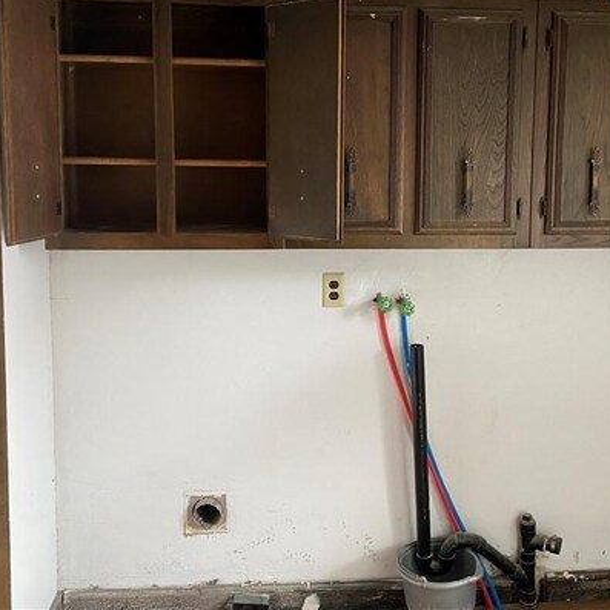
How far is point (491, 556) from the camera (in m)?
2.29
